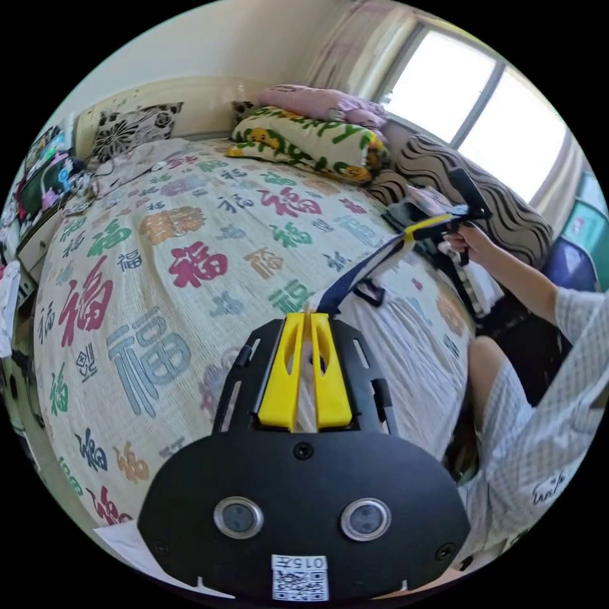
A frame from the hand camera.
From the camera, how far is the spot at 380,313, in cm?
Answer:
48.8 cm
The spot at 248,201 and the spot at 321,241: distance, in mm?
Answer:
332 mm
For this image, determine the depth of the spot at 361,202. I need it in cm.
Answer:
97.0 cm
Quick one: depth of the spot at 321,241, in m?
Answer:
0.582 m
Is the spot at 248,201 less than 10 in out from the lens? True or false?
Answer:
false
